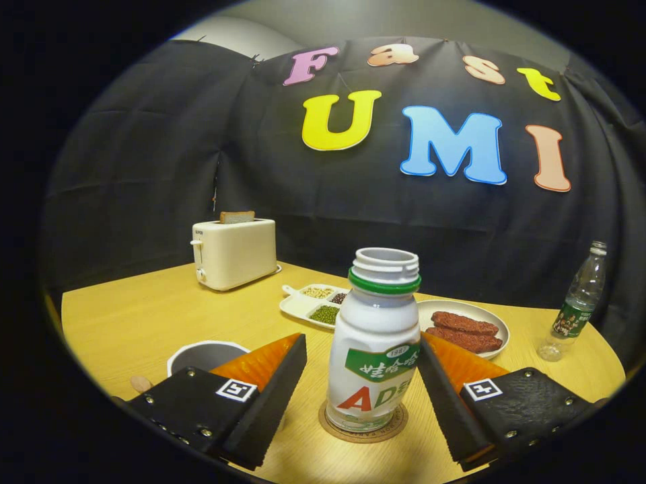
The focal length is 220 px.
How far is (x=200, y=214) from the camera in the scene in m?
1.037

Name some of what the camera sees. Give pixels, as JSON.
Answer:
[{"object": "wooden counter", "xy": [142, 316]}, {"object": "coaster", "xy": [365, 437]}]

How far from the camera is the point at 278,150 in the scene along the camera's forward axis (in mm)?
883

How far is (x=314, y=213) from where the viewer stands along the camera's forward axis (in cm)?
82.3

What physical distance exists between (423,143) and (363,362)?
740 millimetres

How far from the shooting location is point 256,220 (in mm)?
637

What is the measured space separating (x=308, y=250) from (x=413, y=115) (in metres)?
0.696

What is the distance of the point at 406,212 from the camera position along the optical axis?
0.662 metres

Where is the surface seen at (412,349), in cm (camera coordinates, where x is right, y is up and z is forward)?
(4.5, -6.6, 9.8)

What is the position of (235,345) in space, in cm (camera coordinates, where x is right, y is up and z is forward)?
(-7.6, -9.4, 15.3)

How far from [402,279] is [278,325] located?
0.315 metres

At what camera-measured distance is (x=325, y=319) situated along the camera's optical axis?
1.167ft

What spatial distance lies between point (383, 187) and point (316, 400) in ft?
2.236

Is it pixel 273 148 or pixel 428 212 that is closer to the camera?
pixel 428 212

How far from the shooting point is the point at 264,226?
59.5cm

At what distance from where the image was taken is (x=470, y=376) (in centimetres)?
6.7

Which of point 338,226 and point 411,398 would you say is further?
point 338,226

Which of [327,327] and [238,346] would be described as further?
[327,327]
